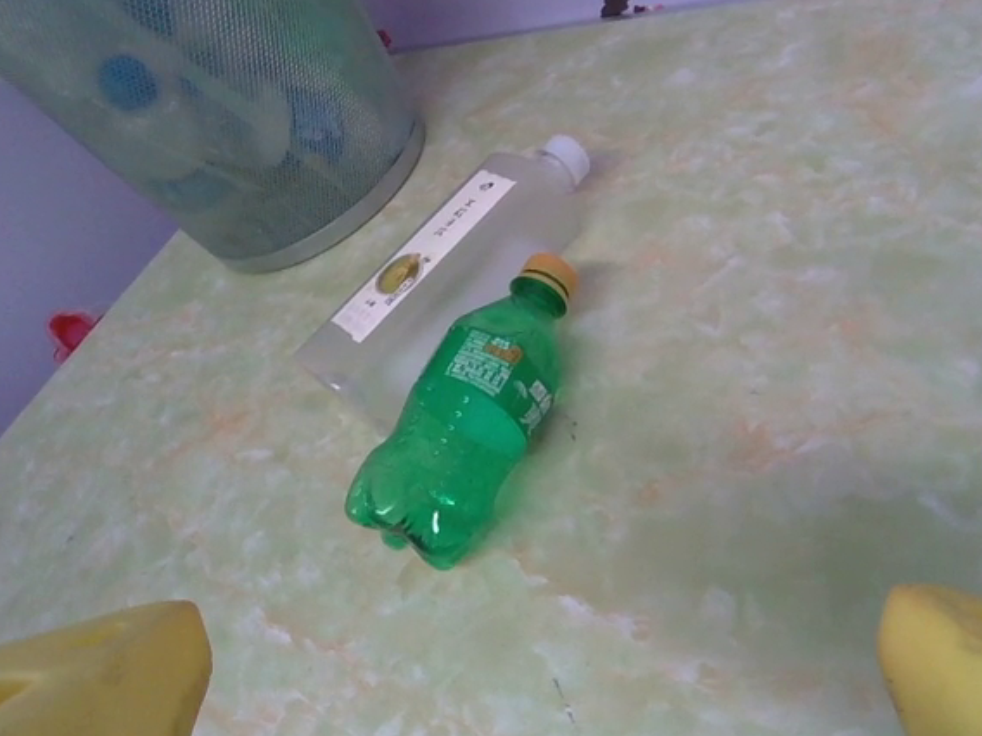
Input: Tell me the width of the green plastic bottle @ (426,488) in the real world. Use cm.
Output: 5.7 centimeters
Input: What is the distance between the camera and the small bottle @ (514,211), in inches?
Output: 14.5 inches
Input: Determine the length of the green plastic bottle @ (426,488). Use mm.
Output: 163 millimeters
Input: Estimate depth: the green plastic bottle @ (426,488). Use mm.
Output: 280 millimeters
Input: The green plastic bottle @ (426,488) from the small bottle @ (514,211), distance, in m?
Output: 0.165 meters
